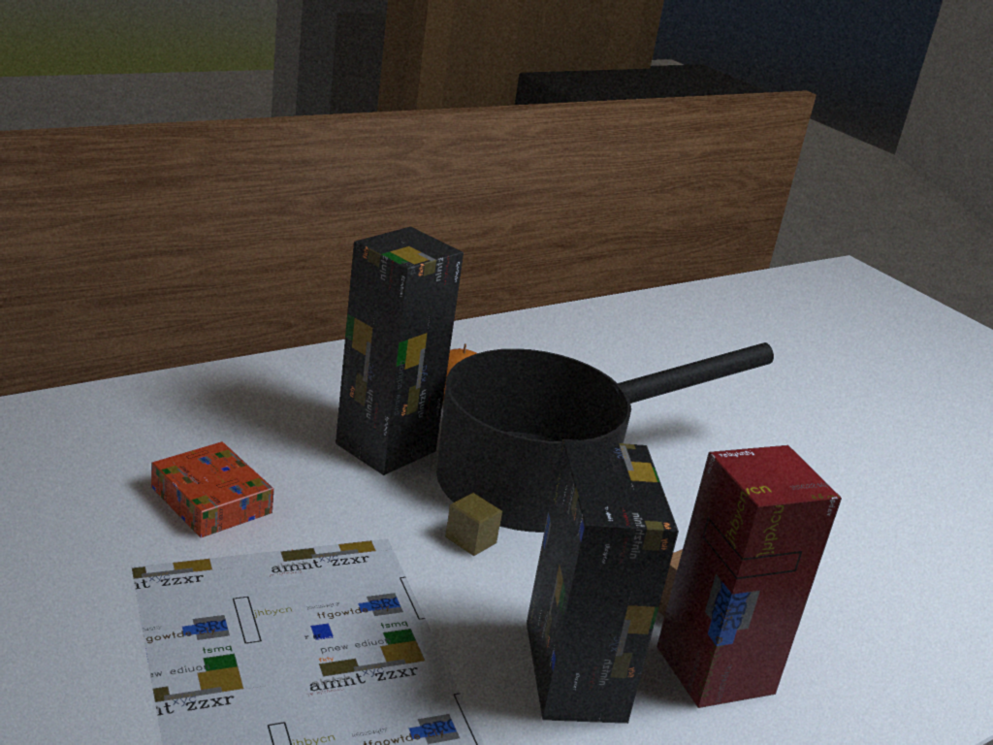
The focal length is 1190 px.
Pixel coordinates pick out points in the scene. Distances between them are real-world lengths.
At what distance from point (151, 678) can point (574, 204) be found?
3.202 feet

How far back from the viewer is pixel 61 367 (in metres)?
1.309

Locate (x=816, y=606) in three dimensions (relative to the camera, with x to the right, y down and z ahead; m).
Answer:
(0.273, 0.200, 1.015)

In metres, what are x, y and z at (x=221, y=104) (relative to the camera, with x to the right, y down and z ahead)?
(-1.173, -1.144, 5.076)

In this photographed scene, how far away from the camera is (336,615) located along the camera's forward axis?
918 millimetres

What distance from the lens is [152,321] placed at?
53.01 inches

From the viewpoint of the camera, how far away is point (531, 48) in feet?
8.885

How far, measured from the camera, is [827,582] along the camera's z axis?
41.24 inches

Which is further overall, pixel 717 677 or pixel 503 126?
pixel 503 126

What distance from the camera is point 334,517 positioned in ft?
3.374

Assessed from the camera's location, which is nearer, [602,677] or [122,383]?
[602,677]

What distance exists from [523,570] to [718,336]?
0.571 meters

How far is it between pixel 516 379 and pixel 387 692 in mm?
392

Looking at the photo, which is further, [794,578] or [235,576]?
[235,576]

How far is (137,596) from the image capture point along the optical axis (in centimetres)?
90.5

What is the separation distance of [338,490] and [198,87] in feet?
14.893

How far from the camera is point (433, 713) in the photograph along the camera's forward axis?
842 mm
